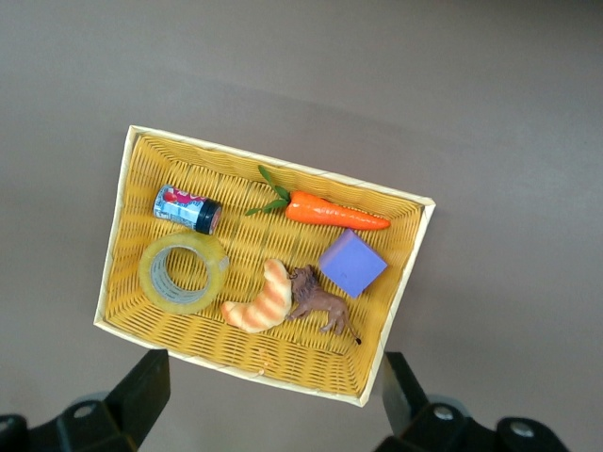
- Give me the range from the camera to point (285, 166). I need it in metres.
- 0.440 m
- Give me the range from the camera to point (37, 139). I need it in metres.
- 0.521 m
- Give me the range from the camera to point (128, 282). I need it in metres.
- 0.524 m
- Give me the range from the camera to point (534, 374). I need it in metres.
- 0.532 m
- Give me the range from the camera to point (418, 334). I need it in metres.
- 0.533 m
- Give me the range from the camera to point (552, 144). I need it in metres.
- 0.489 m
